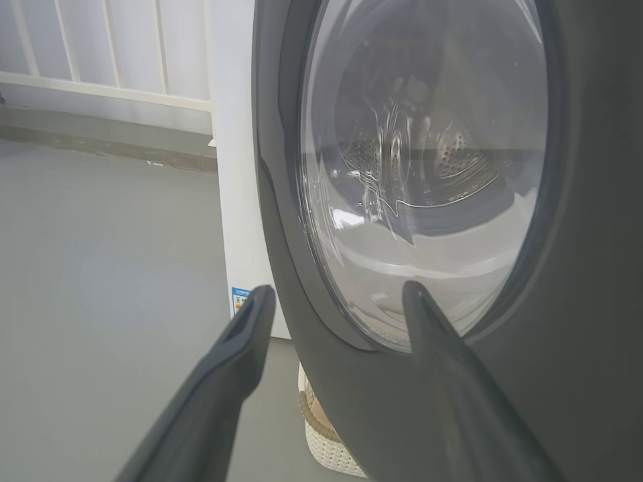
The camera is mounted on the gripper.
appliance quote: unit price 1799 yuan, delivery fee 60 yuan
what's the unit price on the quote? 1799 yuan
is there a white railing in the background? Yes, there's a white railing at the top left.
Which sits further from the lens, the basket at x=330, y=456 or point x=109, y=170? point x=109, y=170
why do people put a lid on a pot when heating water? It keeps the heat in so the water boils faster.
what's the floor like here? smooth, plain grey floor
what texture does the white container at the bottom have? a woven texture
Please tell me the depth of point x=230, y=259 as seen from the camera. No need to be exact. roughly 56 cm
